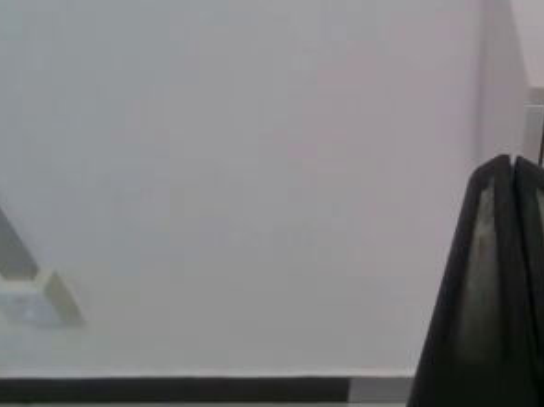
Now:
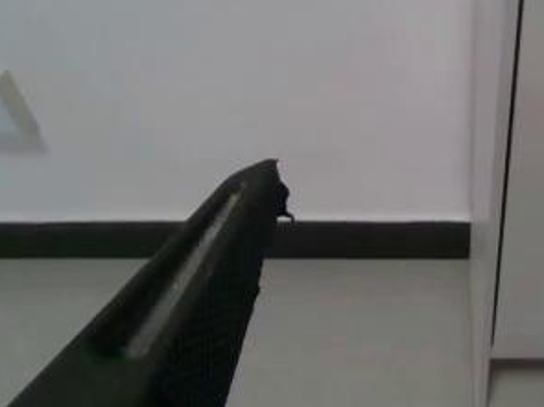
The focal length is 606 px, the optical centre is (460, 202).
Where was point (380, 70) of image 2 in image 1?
[388, 276]
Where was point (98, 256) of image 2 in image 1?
[128, 402]
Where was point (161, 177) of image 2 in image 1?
[188, 346]
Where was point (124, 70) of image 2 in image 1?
[159, 275]
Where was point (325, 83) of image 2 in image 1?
[339, 284]
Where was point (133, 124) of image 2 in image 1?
[165, 310]
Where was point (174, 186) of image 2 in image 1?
[199, 352]
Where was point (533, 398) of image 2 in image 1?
out of view
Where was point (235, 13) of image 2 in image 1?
[260, 237]
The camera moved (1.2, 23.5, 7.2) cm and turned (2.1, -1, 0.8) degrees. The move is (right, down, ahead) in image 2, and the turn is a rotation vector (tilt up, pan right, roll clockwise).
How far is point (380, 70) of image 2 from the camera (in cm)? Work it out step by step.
Match in image 1: (388, 276)
Lens distortion: small
With the camera's turn undone = (388, 276) rotated by (-2.1, 1, -0.8) degrees = (400, 299)
Shift in y = 299 - 70 = 229 px
Pixels from centre = 299 - 202 = 97 px
Depth = (focal length * move down - pixels from centre * move ahead) / shift = (606 * 23.5 - 97 * 7.2) / 229 = (14241 - 698.4) / 229 = 13542.6 / 229 = 59.1 cm
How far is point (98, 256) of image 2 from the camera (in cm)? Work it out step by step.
Match in image 1: (128, 402)
Lens distortion: small
With the camera's turn undone = (128, 402) rotated by (-2.1, 1, -0.8) degrees = (140, 430)
Shift in y = 430 - 256 = 174 px
Pixels from centre = 430 - 202 = 228 px
Depth = (focal length * move down - pixels from centre * move ahead) / shift = (606 * 23.5 - 228 * 7.2) / 174 = (14241 - 1641.6) / 174 = 12599.4 / 174 = 72.4 cm
